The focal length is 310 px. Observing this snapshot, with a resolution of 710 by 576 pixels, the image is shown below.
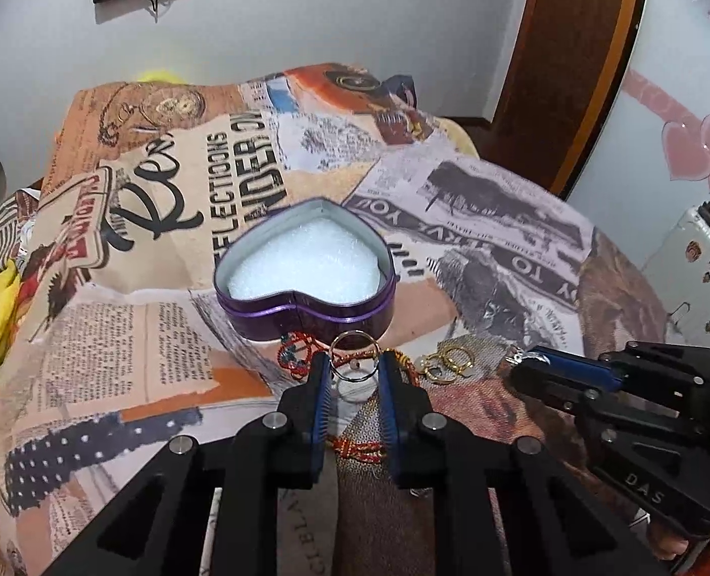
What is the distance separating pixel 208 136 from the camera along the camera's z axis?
293mm

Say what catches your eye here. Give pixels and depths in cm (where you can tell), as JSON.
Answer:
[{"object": "heart-shaped purple tin", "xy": [305, 281], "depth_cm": 16.7}, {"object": "red beaded bracelet", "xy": [305, 355]}, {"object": "thin silver hoop", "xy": [352, 357]}, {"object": "newspaper-print bedspread", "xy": [482, 241], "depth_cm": 22.4}]

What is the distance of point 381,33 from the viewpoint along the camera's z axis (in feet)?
3.79

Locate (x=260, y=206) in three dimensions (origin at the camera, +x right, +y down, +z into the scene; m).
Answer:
(-0.081, -0.070, 0.252)

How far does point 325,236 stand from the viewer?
0.629 ft

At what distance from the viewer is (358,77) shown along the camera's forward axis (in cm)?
63.0

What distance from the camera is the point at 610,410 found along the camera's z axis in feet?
0.29

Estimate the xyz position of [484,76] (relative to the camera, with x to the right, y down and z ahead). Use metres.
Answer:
(0.867, -1.414, 1.596)

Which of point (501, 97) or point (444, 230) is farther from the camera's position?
point (501, 97)

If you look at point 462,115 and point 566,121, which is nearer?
point 566,121

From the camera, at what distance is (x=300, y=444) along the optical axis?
0.07 metres

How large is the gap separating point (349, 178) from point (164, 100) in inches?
17.68

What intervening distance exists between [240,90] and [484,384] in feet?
2.50

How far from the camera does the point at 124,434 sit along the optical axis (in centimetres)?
9.6

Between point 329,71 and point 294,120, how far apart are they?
0.43 meters

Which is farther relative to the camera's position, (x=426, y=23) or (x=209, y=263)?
(x=426, y=23)

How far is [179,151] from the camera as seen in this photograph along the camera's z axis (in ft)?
0.91

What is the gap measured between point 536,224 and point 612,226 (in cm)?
97.4
